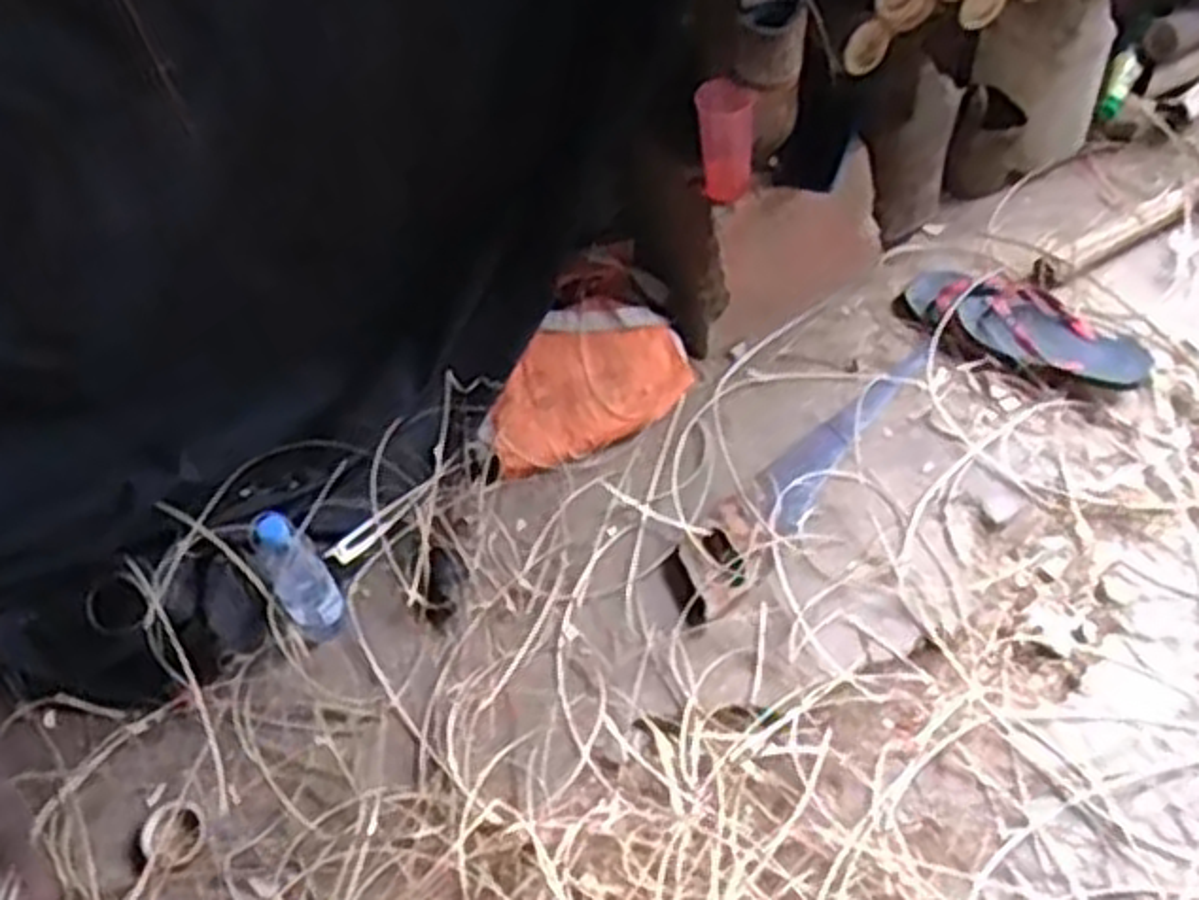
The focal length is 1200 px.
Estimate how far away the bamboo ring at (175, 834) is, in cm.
142.3
